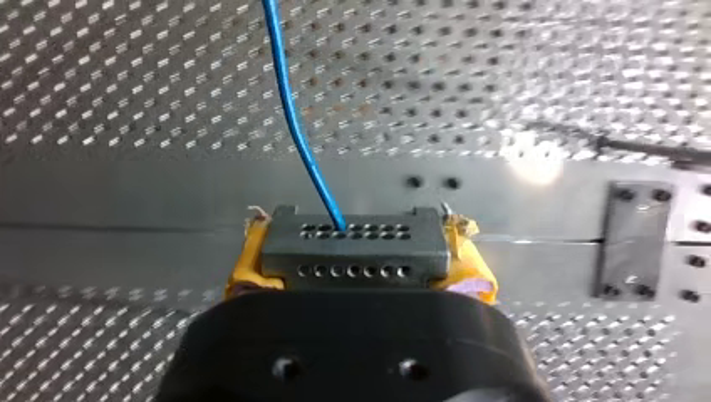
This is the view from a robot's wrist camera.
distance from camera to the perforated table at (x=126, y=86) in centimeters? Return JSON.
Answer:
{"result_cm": 40.5}
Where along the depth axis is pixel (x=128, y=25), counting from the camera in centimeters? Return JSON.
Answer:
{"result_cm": 39.3}
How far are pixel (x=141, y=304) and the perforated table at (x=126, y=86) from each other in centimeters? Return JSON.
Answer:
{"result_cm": 18.6}
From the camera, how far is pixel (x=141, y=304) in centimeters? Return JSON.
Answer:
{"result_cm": 44.6}
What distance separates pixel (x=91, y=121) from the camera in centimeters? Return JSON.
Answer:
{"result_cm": 41.1}
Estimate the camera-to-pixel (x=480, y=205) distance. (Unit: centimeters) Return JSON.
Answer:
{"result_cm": 43.1}
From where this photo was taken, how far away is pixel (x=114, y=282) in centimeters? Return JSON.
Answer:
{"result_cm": 44.1}
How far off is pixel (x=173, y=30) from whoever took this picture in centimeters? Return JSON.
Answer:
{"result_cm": 39.5}
